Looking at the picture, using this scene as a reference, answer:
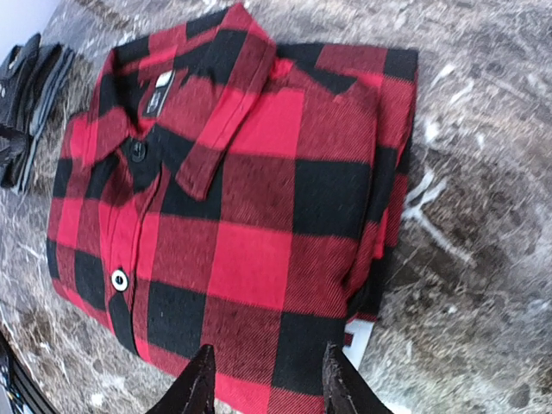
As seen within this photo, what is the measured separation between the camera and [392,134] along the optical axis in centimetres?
13.5

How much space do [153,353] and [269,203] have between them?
0.365ft

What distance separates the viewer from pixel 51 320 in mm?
259

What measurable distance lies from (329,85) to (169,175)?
10.4cm

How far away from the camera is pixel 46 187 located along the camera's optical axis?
0.29 m

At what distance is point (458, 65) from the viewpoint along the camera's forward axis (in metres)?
0.14

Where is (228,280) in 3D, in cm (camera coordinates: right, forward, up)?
(-1.9, 14.2, -3.6)

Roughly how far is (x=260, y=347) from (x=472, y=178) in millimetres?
142

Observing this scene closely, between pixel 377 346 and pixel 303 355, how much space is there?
48mm

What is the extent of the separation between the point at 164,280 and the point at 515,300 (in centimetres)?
19.5

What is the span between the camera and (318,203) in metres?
0.14

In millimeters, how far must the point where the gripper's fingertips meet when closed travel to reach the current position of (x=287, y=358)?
38

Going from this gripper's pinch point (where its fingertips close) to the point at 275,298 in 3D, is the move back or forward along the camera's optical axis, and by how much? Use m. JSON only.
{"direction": "forward", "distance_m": 0.040}

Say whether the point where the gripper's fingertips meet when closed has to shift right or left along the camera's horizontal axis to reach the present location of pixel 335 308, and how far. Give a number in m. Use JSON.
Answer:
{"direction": "right", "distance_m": 0.030}

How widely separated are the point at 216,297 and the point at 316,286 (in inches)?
1.95

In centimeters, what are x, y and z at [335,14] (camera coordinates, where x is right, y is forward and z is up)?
(4.9, 18.0, 14.1)

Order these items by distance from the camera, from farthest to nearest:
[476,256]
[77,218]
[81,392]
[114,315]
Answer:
1. [81,392]
2. [77,218]
3. [114,315]
4. [476,256]

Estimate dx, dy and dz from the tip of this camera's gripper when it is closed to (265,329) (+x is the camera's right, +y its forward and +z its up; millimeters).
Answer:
(-2, 38, -6)

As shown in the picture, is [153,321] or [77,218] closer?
[153,321]

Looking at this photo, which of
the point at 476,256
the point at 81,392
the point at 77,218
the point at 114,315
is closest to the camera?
the point at 476,256

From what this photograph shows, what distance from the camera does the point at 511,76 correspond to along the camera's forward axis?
0.13 m

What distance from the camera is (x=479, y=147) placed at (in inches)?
5.33

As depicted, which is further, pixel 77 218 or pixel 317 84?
pixel 77 218

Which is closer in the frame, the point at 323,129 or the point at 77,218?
the point at 323,129

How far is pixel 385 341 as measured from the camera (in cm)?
14.2

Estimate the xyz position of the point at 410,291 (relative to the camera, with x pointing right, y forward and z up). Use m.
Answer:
(0.076, 0.141, -0.045)

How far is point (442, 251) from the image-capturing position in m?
0.14
